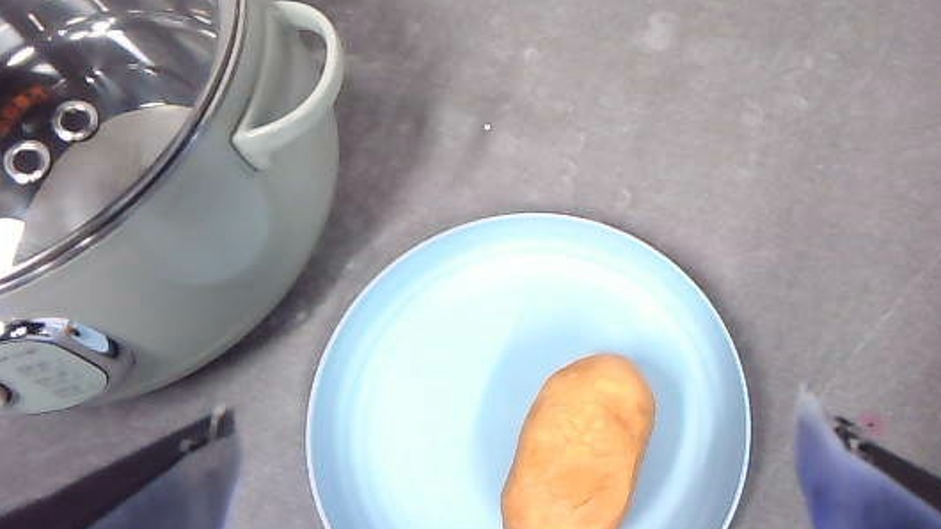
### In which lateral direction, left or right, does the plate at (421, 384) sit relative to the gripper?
left

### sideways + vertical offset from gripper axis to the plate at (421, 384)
4.9 centimetres left, 11.7 centimetres down

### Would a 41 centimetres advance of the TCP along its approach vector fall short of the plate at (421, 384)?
no

